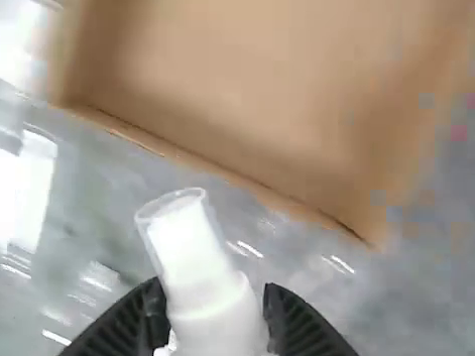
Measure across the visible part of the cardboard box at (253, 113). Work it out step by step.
Physical size ≈ 19.0 cm
Edge pixels: (75, 113), (448, 113)
Size in pixels = 448 - 75 = 373 px
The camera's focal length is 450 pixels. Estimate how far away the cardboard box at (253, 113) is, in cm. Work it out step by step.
Depth = focal length * physical size / size in pixels = 450 * 19.0 / 373 = 22.9 cm
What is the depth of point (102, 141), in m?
0.235
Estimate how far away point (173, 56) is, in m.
0.231
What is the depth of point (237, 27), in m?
0.229
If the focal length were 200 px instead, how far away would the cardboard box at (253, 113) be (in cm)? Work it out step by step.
Depth = focal length * physical size / size in pixels = 200 * 19.0 / 373 = 10.2 cm
